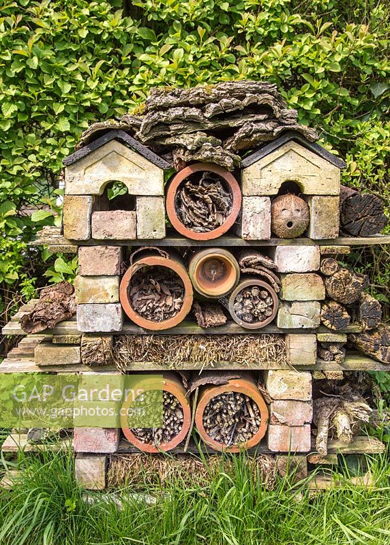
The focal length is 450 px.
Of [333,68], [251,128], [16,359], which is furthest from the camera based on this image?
[333,68]

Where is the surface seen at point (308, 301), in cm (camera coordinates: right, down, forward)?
(65, 17, 255)

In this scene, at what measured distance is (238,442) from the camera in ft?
8.85

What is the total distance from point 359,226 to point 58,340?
1.86 metres

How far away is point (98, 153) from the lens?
240cm

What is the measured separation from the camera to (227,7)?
336 cm

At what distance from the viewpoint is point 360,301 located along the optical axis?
2.70m

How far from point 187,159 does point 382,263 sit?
7.53ft

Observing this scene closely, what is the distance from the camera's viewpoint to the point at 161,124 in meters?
2.39

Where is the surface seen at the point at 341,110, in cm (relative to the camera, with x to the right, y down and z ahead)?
(121, -133, 367)

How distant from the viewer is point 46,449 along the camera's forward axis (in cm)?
270

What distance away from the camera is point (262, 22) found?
3.37m

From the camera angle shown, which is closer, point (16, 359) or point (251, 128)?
point (251, 128)

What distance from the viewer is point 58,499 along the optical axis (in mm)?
2525

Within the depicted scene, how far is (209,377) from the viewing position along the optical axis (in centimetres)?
267

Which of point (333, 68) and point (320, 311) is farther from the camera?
point (333, 68)

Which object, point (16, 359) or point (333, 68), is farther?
point (333, 68)

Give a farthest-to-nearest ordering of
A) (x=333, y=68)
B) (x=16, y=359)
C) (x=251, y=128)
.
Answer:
1. (x=333, y=68)
2. (x=16, y=359)
3. (x=251, y=128)

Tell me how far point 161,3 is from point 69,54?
790 mm

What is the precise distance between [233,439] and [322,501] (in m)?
0.61

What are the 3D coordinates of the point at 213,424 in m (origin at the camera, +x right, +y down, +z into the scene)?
(0.11, 0.93, 2.72)

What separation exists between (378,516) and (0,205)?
333 cm

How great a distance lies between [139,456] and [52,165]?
222cm
